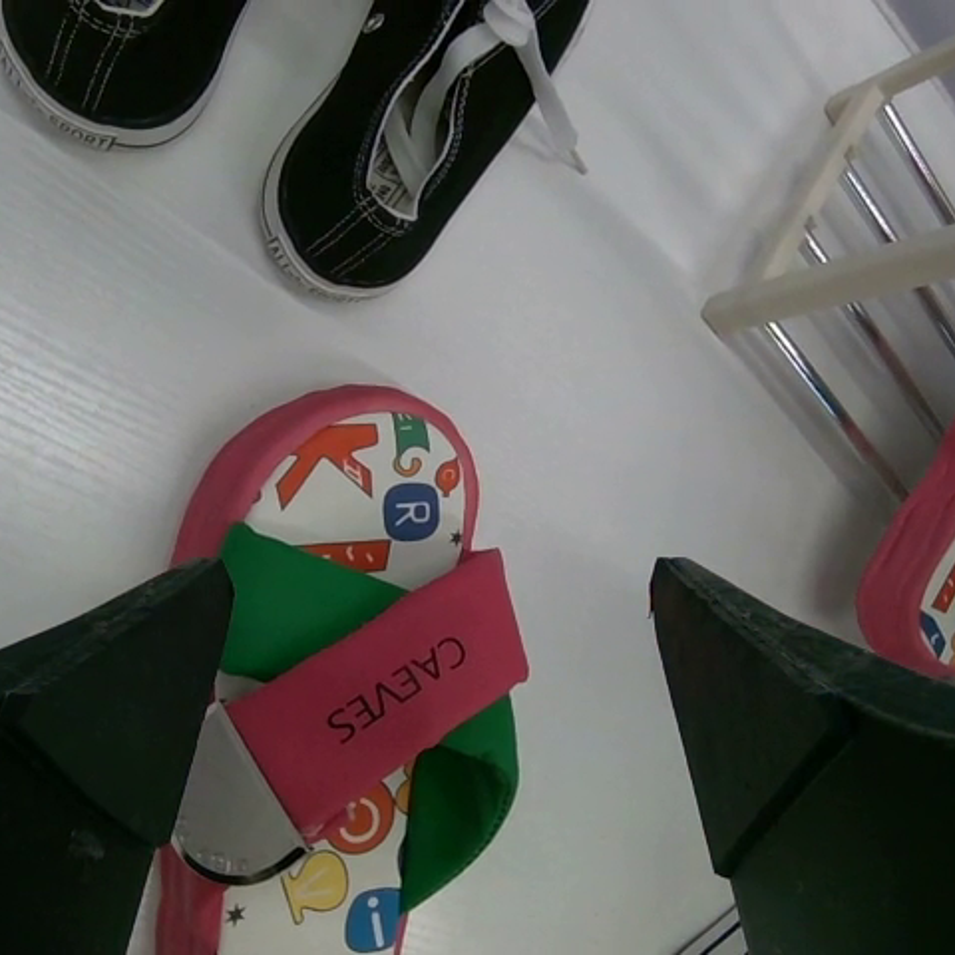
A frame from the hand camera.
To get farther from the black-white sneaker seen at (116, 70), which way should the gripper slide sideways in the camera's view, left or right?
Right.

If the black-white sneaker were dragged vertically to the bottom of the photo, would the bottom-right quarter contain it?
No.

